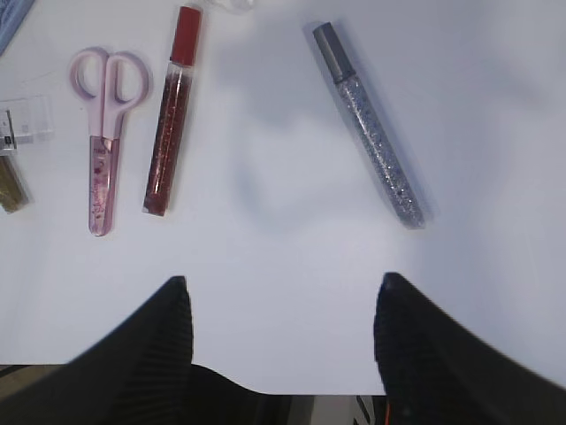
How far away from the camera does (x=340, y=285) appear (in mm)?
282

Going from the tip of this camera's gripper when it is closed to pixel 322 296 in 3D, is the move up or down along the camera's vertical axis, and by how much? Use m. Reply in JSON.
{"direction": "down", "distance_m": 0.041}

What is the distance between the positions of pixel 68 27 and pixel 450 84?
24.0 centimetres

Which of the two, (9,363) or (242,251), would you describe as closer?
(242,251)

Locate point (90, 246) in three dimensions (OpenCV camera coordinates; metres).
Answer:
(-0.138, 0.036, 0.310)

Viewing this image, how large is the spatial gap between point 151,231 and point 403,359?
23.5 centimetres

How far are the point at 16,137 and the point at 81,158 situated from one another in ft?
0.164

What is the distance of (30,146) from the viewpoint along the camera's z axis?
11.93 inches

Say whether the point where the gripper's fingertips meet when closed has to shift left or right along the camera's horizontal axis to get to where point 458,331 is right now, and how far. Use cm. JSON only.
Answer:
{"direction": "right", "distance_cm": 3.6}

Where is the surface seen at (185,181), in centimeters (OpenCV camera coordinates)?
(-6.6, -1.0, 28.8)

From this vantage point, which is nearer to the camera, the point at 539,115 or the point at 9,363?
the point at 539,115

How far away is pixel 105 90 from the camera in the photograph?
0.279 metres

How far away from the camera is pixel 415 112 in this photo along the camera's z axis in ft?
0.831

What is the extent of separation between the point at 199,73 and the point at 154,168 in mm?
66

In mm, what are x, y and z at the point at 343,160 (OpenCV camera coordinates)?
(36, -21, 266)

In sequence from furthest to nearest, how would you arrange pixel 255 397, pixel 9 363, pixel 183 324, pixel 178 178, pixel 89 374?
pixel 9 363 → pixel 255 397 → pixel 178 178 → pixel 183 324 → pixel 89 374

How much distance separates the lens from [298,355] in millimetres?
298

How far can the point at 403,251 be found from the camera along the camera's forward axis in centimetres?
27.0

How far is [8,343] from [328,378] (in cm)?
25.0

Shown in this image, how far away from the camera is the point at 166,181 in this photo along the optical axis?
0.282 meters

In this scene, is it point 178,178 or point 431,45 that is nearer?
point 431,45

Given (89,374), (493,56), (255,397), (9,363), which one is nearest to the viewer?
(89,374)

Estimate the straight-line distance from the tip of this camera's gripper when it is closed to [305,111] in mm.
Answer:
163

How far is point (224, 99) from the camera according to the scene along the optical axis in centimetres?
27.2

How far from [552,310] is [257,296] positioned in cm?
18.1

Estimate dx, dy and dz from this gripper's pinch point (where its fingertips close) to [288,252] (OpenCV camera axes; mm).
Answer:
(4, 12, 163)

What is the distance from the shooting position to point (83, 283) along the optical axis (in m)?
0.317
